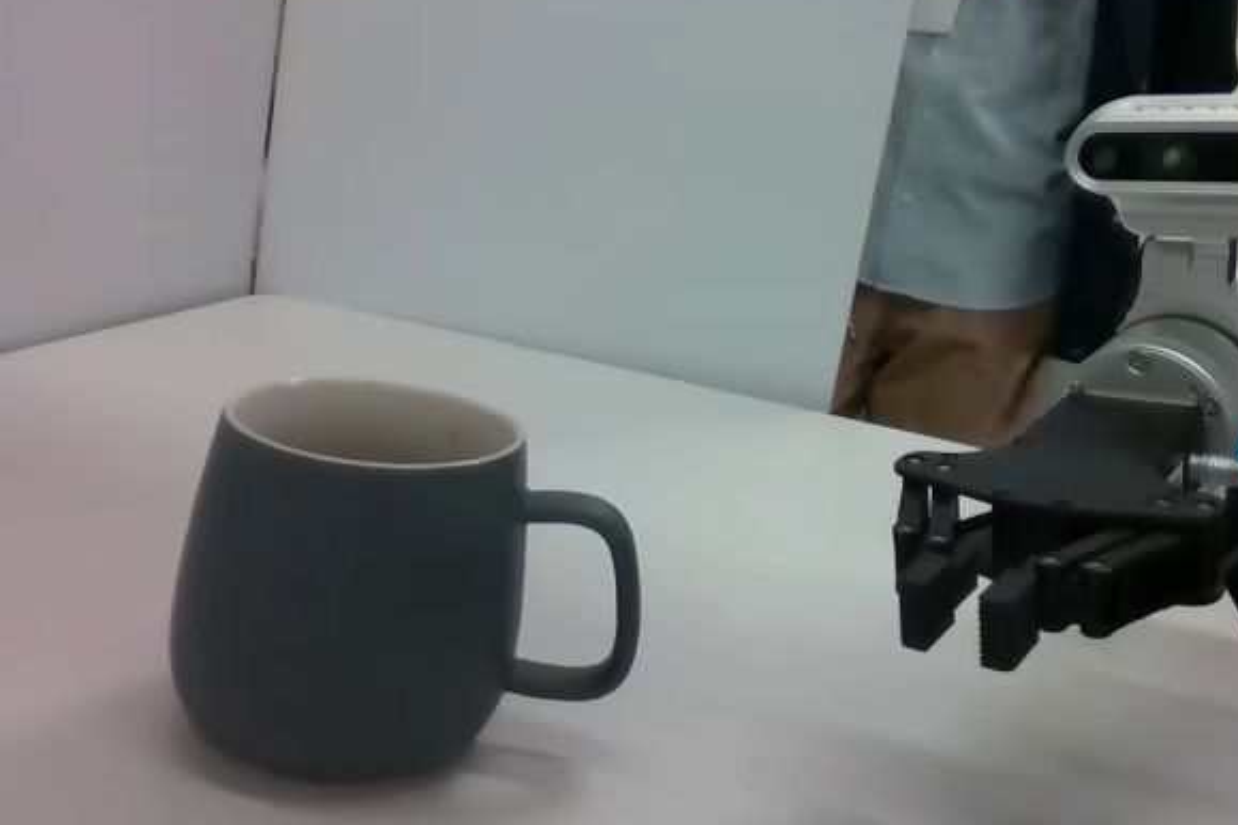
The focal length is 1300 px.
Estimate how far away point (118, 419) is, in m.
0.611
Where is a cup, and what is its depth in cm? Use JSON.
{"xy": [347, 584], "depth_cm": 34.4}
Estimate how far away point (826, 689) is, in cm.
46.8
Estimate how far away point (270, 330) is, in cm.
81.3
